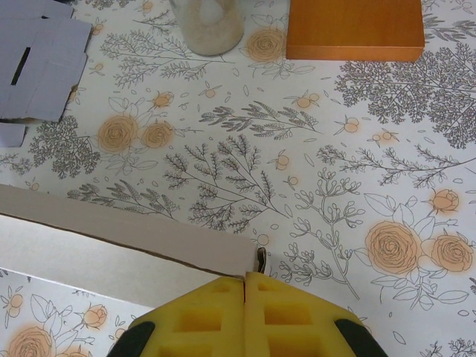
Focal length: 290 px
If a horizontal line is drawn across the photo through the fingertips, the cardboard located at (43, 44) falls above it.
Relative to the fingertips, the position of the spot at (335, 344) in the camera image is lower.
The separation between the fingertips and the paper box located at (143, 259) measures 3.4 centimeters.
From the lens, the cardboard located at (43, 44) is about 31.9 centimeters away.
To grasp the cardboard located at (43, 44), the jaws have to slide left.
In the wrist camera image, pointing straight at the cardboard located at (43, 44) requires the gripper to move up.
